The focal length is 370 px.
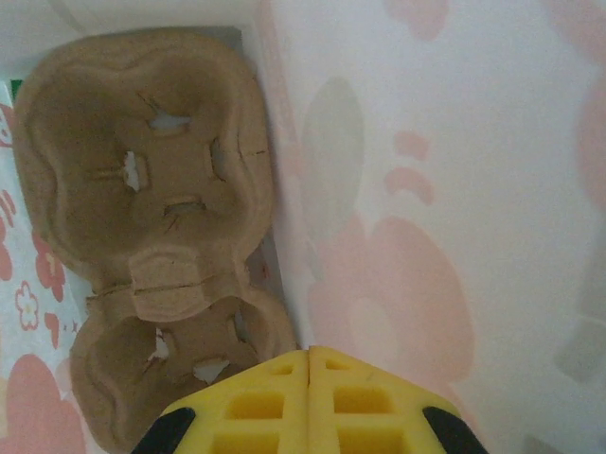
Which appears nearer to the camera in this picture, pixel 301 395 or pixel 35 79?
pixel 301 395

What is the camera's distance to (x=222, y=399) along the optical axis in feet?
0.220

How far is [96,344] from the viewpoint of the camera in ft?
0.563

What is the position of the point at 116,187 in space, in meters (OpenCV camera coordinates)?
(-0.097, -0.021, 0.191)

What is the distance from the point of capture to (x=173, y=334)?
217 mm

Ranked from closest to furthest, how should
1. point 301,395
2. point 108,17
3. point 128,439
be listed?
1. point 301,395
2. point 108,17
3. point 128,439

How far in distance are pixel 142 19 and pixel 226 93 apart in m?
0.041

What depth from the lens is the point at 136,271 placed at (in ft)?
0.556

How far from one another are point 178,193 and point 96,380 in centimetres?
10.3

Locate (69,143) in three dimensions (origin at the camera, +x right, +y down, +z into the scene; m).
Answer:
(-0.107, -0.038, 0.167)

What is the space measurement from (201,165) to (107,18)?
8.8 centimetres

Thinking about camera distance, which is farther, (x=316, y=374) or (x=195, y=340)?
(x=195, y=340)

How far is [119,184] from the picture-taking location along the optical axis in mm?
192

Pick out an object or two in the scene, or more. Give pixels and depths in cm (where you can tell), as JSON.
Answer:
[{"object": "brown cardboard cup carrier", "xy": [151, 236], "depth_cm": 18.3}, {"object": "bag", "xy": [445, 188]}]

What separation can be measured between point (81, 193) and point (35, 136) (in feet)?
0.097

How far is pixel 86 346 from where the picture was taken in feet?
0.555

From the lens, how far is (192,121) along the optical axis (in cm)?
20.3

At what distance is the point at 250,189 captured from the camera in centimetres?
16.7
